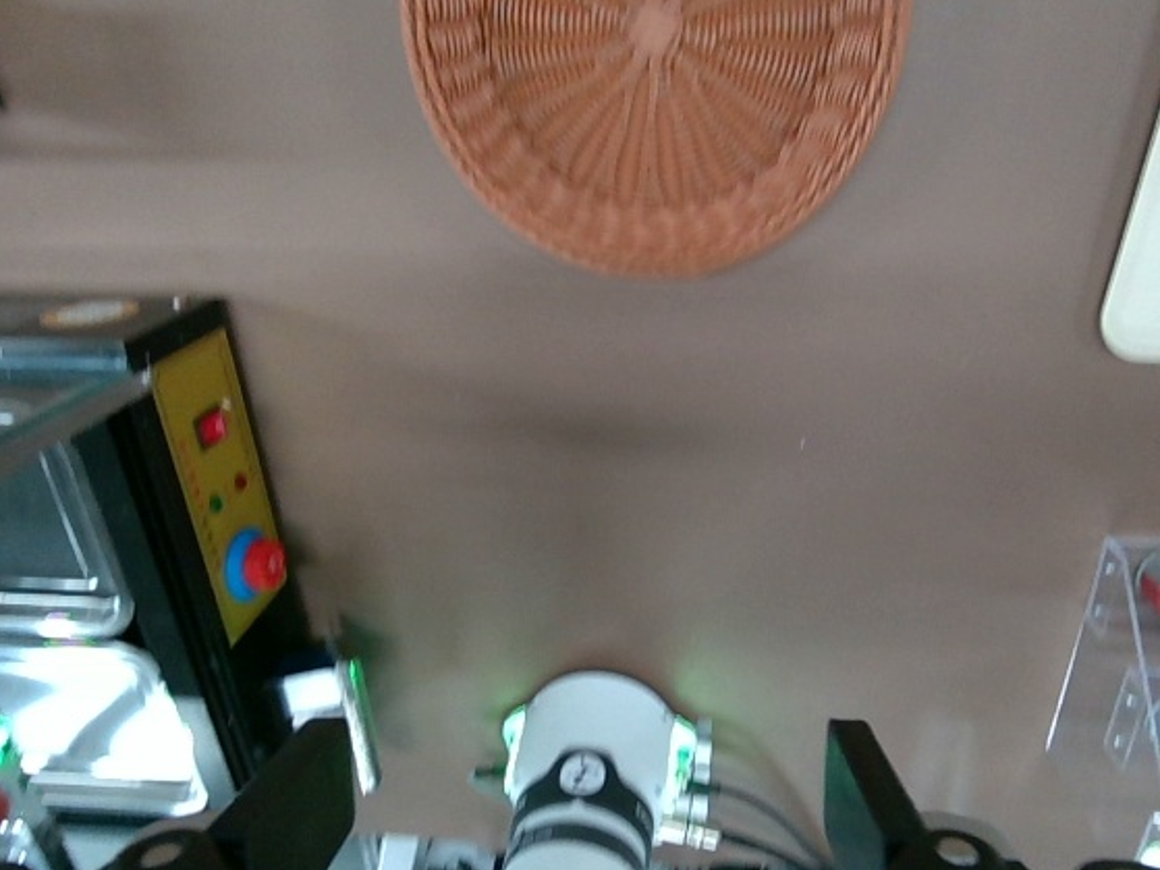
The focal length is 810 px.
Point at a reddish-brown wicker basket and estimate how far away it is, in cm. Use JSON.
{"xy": [652, 119], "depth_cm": 52.0}
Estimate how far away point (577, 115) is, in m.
0.523
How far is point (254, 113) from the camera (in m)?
0.550
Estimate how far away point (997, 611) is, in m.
0.693
